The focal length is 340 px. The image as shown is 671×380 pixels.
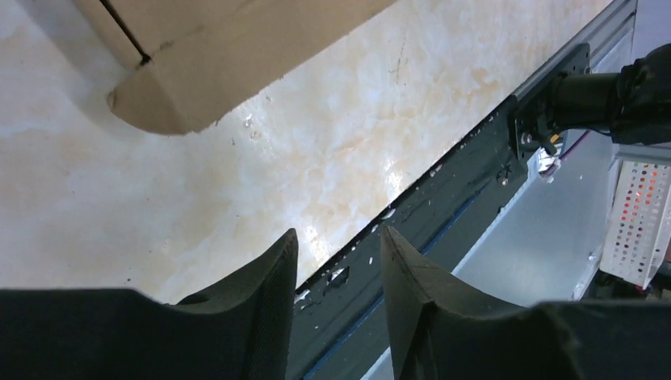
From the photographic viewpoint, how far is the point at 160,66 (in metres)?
0.121

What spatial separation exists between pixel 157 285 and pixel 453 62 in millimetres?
266

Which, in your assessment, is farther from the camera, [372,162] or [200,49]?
[372,162]

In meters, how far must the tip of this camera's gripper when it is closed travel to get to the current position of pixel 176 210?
0.085

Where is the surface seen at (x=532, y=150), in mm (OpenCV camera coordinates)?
(224, -47, 398)

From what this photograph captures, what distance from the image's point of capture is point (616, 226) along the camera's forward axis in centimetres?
76.0

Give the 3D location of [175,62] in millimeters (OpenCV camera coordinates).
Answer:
(-61, -47, 124)

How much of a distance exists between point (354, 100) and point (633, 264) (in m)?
0.861

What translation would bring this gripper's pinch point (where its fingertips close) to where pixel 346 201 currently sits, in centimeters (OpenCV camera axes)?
(0.4, -1.1, 9.3)

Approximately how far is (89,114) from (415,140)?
213 millimetres

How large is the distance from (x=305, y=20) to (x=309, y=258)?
0.146 metres

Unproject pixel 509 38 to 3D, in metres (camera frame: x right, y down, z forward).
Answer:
(0.165, -0.148, 0.330)

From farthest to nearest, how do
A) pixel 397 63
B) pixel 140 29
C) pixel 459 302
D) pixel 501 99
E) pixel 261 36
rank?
pixel 501 99, pixel 397 63, pixel 261 36, pixel 140 29, pixel 459 302

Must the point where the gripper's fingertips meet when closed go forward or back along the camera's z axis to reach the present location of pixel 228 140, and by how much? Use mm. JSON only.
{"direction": "forward", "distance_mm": 29}

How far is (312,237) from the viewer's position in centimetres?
23.0

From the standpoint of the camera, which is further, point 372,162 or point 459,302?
point 372,162

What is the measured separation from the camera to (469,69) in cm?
29.9

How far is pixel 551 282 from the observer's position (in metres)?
0.592

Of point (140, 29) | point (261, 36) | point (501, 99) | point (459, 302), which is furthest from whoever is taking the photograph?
point (501, 99)

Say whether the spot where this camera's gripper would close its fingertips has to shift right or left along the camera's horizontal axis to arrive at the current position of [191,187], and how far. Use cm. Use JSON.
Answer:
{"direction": "left", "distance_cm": 7.5}

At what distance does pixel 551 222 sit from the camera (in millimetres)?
517

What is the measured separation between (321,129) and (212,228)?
87 mm

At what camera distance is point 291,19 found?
0.150 m

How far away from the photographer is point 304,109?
0.665 ft

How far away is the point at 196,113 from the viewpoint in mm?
132

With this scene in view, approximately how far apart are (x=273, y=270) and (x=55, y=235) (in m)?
0.110
